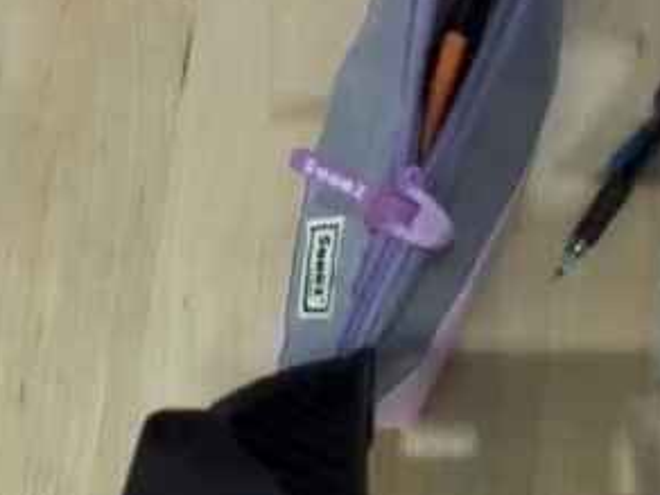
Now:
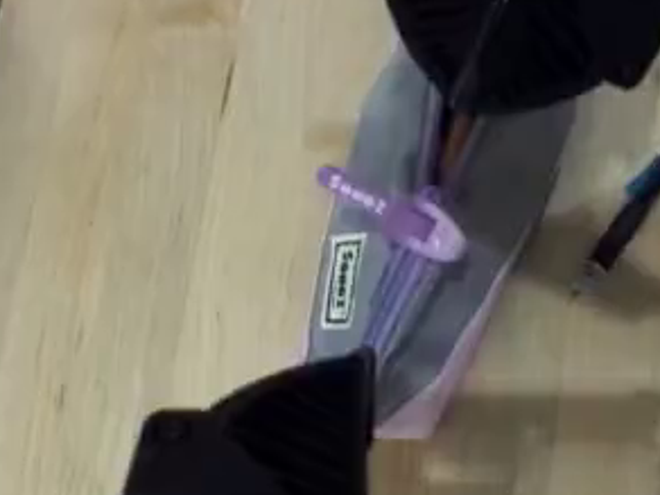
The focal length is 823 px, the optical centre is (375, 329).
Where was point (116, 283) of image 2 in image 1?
[74, 272]
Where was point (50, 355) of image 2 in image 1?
[7, 351]
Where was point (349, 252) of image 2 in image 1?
[326, 236]
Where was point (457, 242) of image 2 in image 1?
[442, 228]
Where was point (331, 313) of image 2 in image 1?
[308, 301]
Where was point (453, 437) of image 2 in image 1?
[436, 424]
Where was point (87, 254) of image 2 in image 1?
[41, 241]
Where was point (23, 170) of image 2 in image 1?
out of view
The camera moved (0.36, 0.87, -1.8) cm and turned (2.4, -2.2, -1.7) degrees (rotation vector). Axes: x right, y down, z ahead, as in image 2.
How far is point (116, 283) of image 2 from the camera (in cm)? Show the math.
Same point in image 1: (74, 272)
Lens distortion: small
Corrected for the turn = (74, 272) rotated by (-2.4, 2.2, 1.7) degrees = (111, 299)
Shift in y = 299 - 283 = 16 px
Pixels from centre = 299 - 329 = -30 px
Depth = (focal length * move down - pixels from centre * move ahead) / shift = (823 * 0.87 - (-30) * (-1.8)) / 16 = (716.01 - 54) / 16 = 662.01 / 16 = 41.4 cm
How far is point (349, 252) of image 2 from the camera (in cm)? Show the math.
Same point in image 1: (326, 236)
Lens distortion: small
Corrected for the turn = (326, 236) rotated by (-2.4, 2.2, 1.7) degrees = (360, 270)
Shift in y = 270 - 252 = 18 px
Pixels from centre = 270 - 329 = -59 px
Depth = (focal length * move down - pixels from centre * move ahead) / shift = (823 * 0.87 - (-59) * (-1.8)) / 18 = (716.01 - 106.2) / 18 = 609.81 / 18 = 33.9 cm
